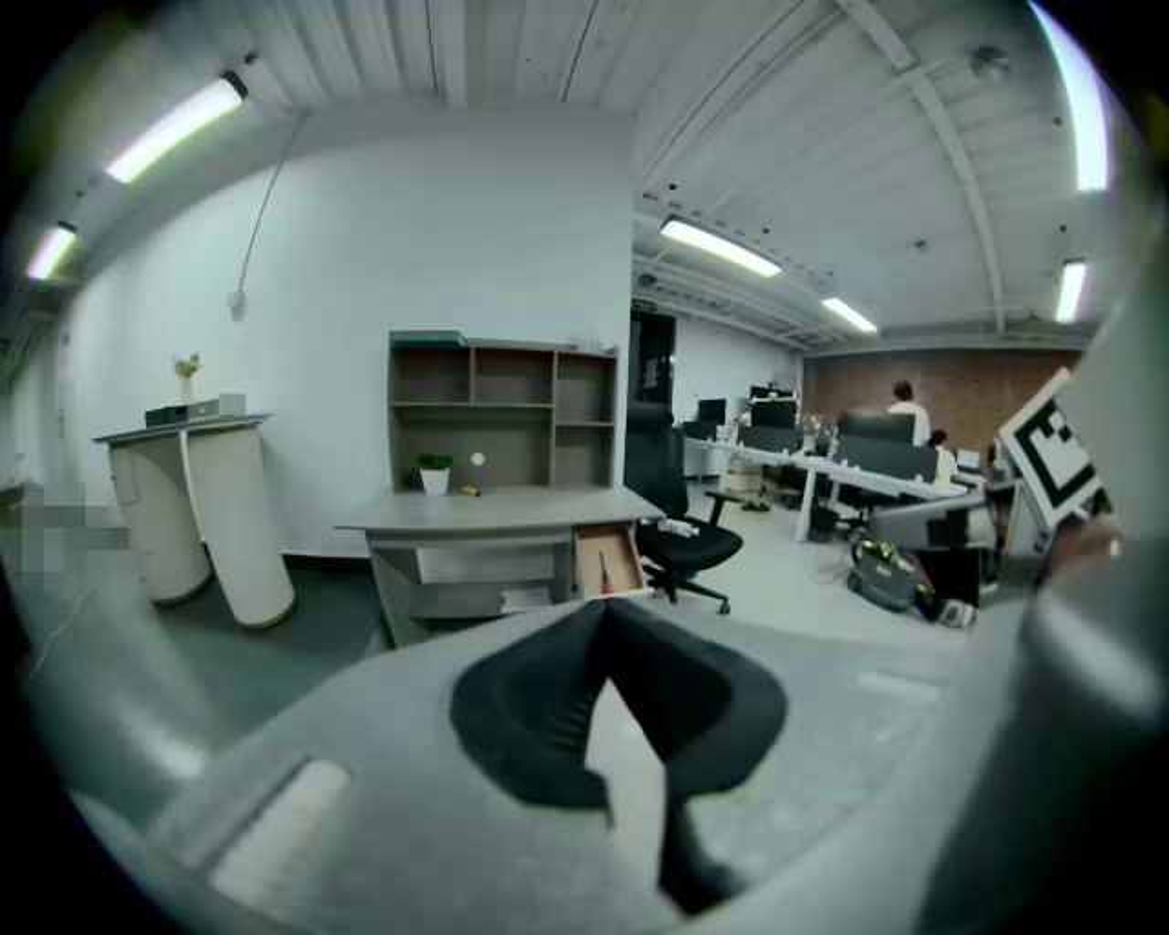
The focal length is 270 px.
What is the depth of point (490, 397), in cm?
107.3
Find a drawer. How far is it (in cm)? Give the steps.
Position in the image: (607, 550)
Edge pixels: (575, 563), (637, 559)
Apparent span = √((637 - 575)² + (563 - 559)²) = 62 px
Physical span ≈ 20.5 cm
Depth = focal length × physical span / apparent span = 270 × 20.5 / 62 = 89.3 cm
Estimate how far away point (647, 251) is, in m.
2.437
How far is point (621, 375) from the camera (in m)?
1.190
